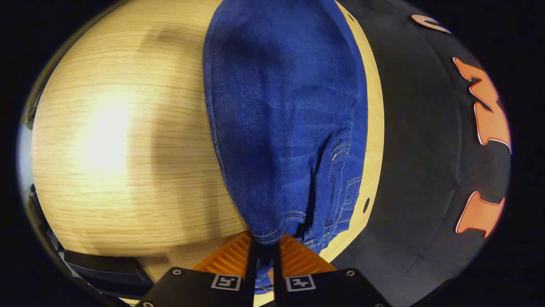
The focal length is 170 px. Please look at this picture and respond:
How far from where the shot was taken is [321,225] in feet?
0.558

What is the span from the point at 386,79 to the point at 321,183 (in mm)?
612

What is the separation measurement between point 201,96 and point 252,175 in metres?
0.070

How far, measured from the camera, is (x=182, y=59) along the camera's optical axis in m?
0.081

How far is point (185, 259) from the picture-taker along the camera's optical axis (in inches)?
3.64

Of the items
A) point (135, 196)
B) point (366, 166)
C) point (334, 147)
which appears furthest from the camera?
point (366, 166)

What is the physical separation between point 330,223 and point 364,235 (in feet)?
1.652

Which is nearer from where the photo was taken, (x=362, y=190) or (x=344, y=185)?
(x=344, y=185)

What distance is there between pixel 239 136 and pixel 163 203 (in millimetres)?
71

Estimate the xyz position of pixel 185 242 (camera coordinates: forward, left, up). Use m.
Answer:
(0.094, 0.064, -0.074)

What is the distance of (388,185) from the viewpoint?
0.489 metres

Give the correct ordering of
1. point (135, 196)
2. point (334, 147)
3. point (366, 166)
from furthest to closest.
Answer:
point (366, 166)
point (334, 147)
point (135, 196)

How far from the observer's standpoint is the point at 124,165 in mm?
67

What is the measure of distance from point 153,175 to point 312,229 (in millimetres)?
162

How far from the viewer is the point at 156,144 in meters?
0.080

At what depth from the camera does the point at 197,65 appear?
0.089 meters

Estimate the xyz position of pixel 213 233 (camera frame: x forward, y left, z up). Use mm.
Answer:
(111, 46, -72)

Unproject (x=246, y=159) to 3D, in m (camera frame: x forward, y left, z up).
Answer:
(0.110, 0.017, -0.005)

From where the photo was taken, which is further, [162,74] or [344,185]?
[344,185]

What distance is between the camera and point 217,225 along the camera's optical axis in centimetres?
11.3

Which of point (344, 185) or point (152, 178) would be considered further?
point (344, 185)

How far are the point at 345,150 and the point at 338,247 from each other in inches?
12.58

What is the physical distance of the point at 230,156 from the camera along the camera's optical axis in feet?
0.350
